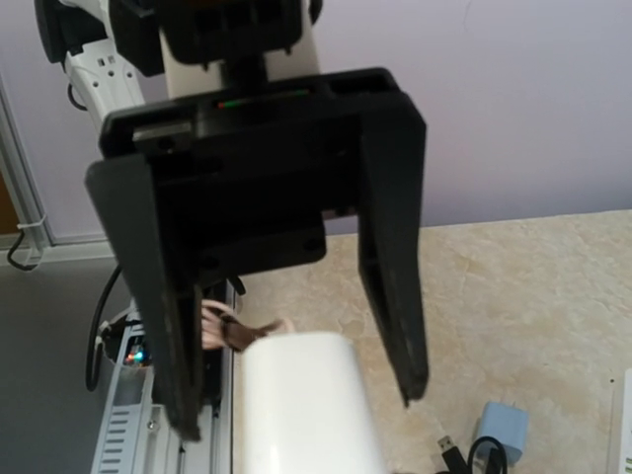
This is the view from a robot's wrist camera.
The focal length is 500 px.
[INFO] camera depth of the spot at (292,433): 8.7 centimetres
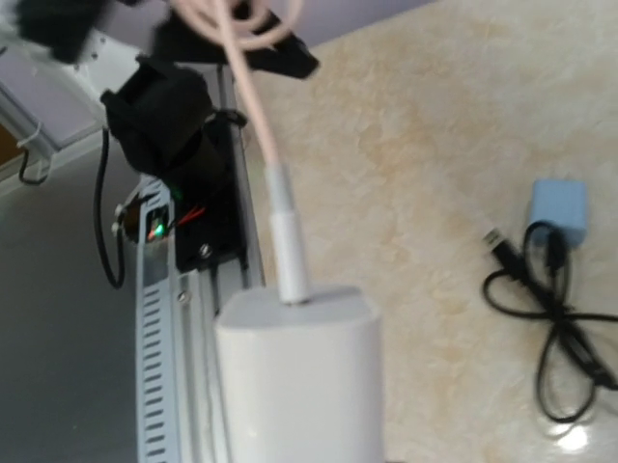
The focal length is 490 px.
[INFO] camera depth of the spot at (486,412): 30.7 centimetres
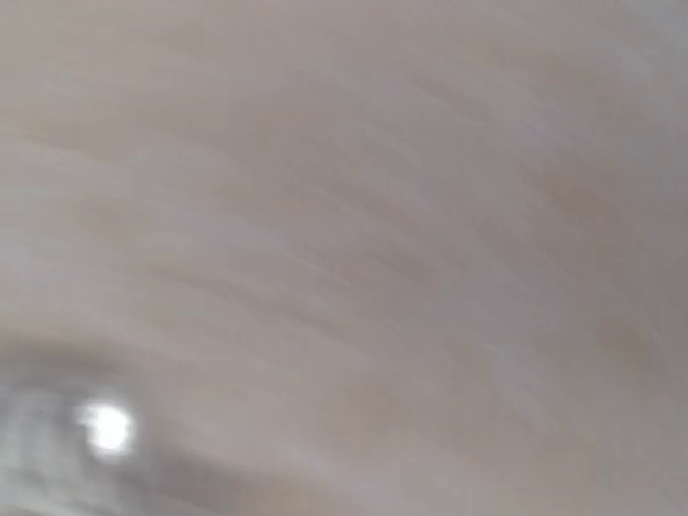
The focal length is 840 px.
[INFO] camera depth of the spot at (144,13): 39.3 centimetres
